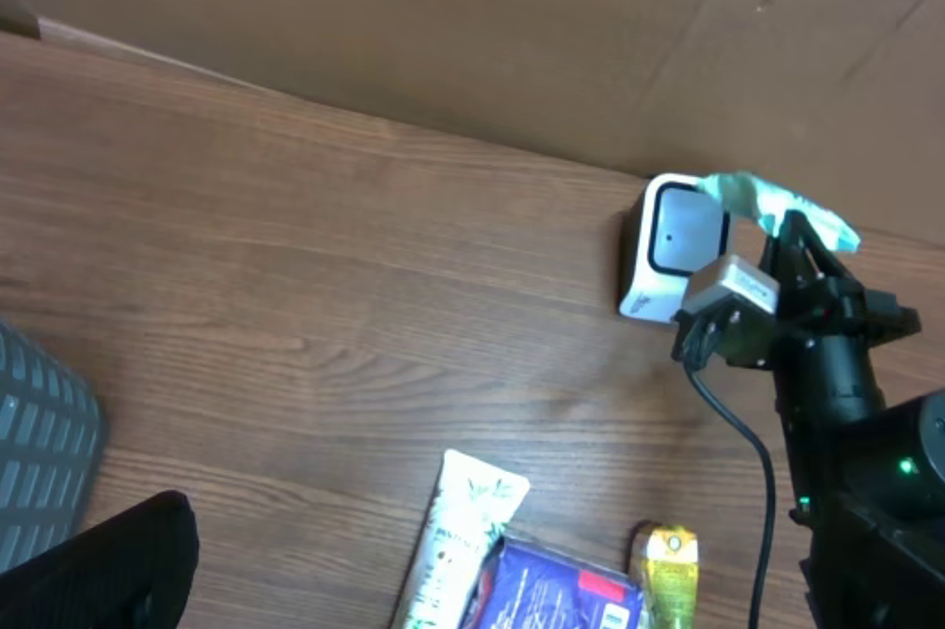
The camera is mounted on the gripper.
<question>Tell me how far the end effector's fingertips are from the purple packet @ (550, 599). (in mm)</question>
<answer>About 388 mm.</answer>
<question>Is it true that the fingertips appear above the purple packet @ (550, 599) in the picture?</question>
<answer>Yes.</answer>
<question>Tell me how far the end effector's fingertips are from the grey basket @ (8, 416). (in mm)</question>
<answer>About 367 mm.</answer>
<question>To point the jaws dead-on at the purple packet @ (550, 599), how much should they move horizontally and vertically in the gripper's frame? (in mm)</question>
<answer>Right: 42 mm, then down: 310 mm.</answer>
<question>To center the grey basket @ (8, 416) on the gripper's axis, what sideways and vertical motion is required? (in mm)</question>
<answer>Left: 279 mm, then down: 126 mm.</answer>
